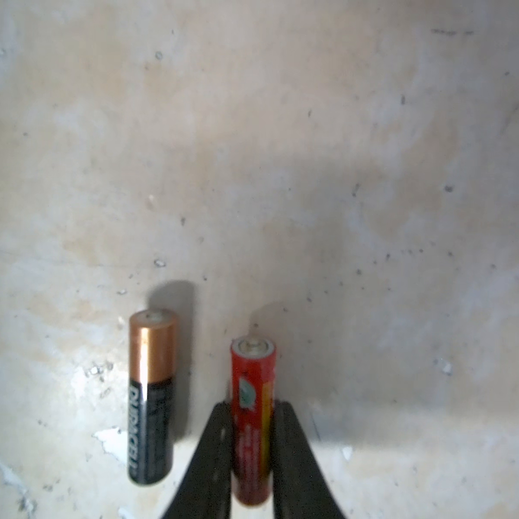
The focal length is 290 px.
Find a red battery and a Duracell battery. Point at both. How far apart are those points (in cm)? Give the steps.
Red battery: at (252, 350), depth ≈ 8.0 cm
Duracell battery: at (155, 323), depth ≈ 8.1 cm
Difference in the image plane ≈ 2.8 cm
Depth difference = 8.1 - 8.0 = 0.1 cm
Total distance = sqrt(difference in the image plane^2 + depth difference^2) = sqrt(2.8^2 + 0.1^2) = 2.8 cm
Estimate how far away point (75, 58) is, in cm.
8.1
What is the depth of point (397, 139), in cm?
8.6
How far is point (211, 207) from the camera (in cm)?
8.8
